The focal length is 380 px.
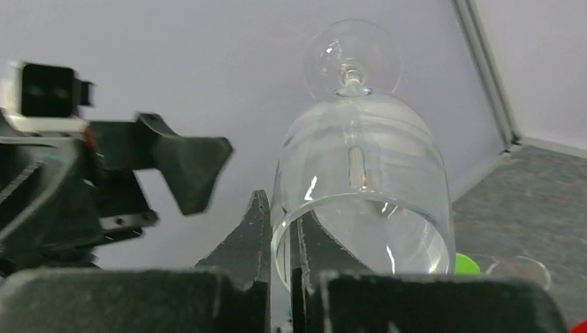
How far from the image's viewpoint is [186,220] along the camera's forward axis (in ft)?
2.337

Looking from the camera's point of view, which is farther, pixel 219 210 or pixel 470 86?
pixel 470 86

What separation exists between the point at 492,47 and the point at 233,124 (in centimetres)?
55.3

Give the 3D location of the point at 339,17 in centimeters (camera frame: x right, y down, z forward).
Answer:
(8.5, -27.3, 69.4)

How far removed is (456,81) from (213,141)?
2.334ft

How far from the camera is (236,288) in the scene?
4.1 centimetres

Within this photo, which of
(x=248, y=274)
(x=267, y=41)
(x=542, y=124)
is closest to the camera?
(x=248, y=274)

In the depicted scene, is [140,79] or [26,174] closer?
[26,174]

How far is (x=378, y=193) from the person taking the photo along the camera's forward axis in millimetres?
122

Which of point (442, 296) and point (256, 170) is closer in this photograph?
point (442, 296)

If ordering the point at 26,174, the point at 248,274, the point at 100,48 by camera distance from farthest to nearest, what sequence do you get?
the point at 100,48 → the point at 26,174 → the point at 248,274

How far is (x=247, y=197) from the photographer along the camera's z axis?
29.04 inches

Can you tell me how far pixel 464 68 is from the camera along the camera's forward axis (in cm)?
81.3

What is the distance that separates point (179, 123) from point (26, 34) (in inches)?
10.07

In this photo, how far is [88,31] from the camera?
0.571m

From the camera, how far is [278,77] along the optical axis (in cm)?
68.9

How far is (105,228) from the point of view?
0.826 ft

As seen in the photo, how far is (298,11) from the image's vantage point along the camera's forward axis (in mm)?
666

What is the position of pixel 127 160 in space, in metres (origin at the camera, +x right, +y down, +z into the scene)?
(-0.125, -0.004, 0.285)

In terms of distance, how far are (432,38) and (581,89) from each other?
0.274 m

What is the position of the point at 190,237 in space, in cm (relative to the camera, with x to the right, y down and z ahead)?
(-19.6, 13.5, 72.5)

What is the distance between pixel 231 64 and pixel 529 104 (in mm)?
613

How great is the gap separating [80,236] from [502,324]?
0.251m
